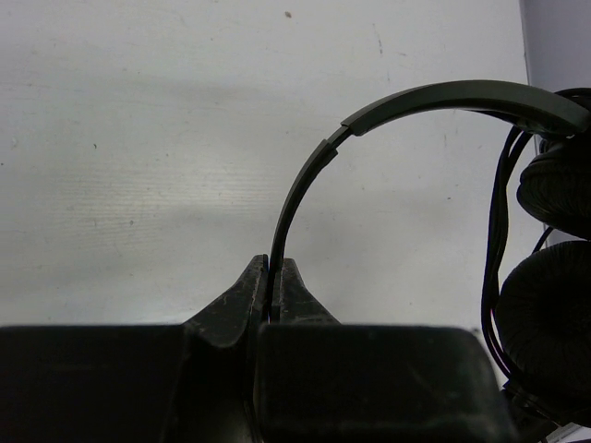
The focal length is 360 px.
How far is the point at 302,64 to the point at 95,46? In m, please. Leave out the unit.

0.176

How far is the point at 273,158 to the point at 469,191? In m, please. Leave out the unit.

0.264

How far is the point at 383,233 to the point at 547,17? In m, please. Leave out the unit.

0.472

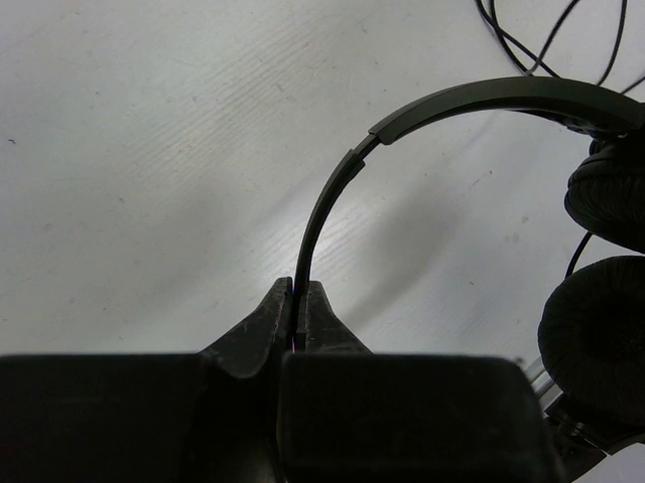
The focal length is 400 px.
How far is the point at 212,290 to the point at 334,149? In m, please. Leave out the unit.

0.118

How far is the point at 287,272 to the point at 461,129? In m, please. Leave out the unit.

0.155

How far is the point at 212,178 to the point at 260,285? In m, please. Leave out the unit.

0.073

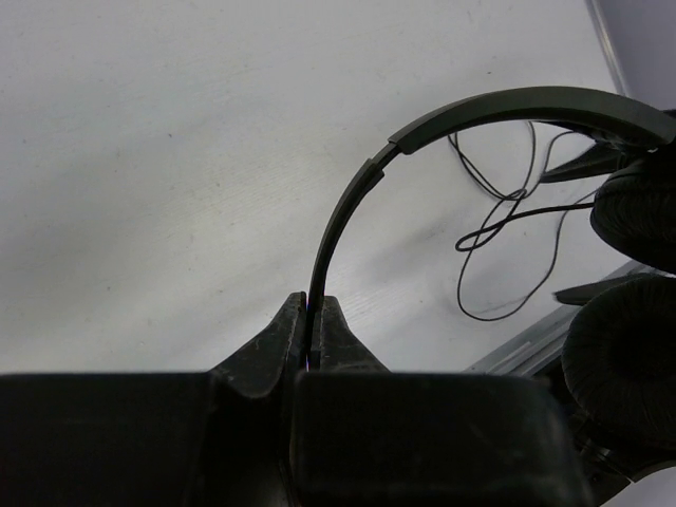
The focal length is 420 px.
How far is the point at 256,438 to the point at 114,362? In m, please. Leave out the unit.

0.361

How far is the point at 542,59 to the point at 33,104? In m, please. Leave out the unit.

0.556

How far is the point at 335,338 to the point at 397,227? In m, please. Leave out the unit.

0.358

